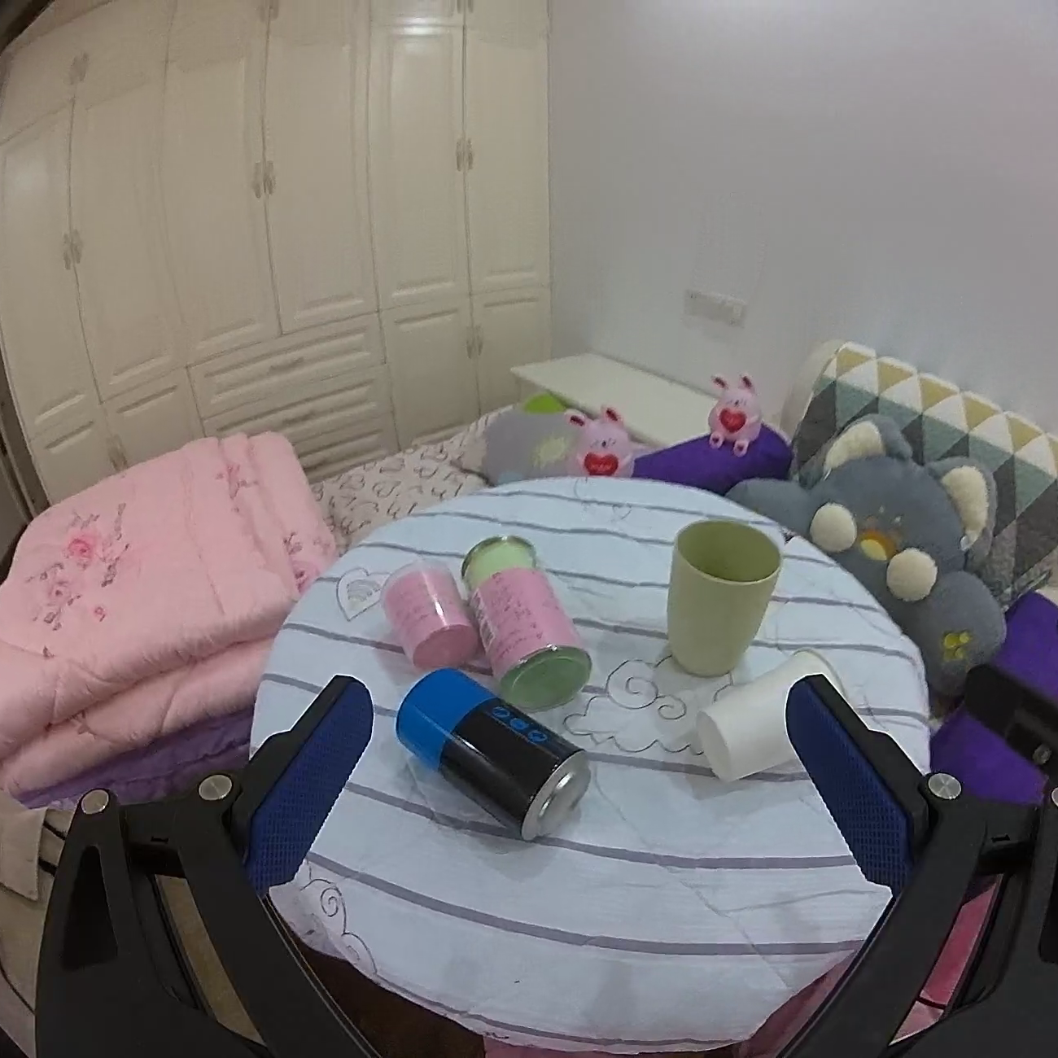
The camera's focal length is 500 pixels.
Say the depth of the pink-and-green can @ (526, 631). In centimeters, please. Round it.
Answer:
About 32 centimeters from the camera.
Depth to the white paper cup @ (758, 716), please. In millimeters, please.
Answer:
272 millimeters.
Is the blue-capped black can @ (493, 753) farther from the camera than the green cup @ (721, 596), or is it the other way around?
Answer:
The green cup lies farther out.
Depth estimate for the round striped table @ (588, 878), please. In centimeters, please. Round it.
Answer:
Approximately 24 centimeters.
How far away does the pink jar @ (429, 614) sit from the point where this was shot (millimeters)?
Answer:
Maybe 348 millimeters.
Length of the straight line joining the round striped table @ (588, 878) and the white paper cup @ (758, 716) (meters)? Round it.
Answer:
Looks like 0.14 meters.
